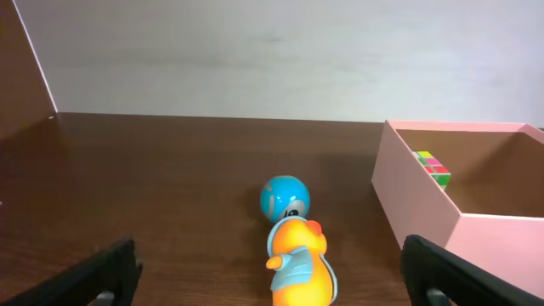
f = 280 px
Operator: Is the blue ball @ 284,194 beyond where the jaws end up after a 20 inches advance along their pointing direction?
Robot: no
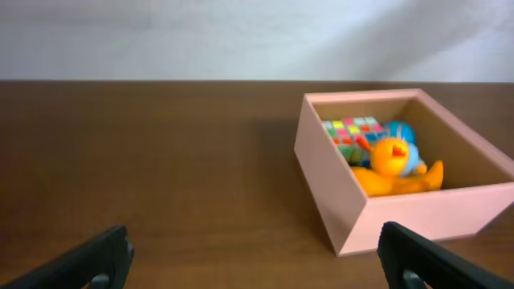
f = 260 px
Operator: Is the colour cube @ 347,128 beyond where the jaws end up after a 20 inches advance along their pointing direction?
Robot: no
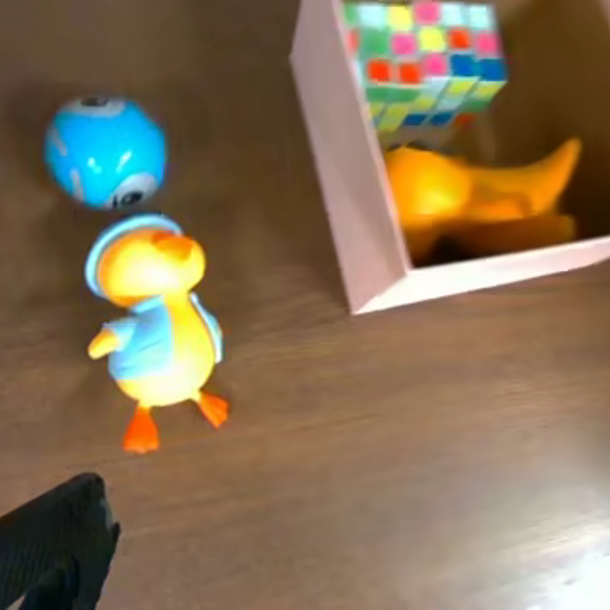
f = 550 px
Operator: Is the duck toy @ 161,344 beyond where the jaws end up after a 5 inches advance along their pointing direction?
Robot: yes
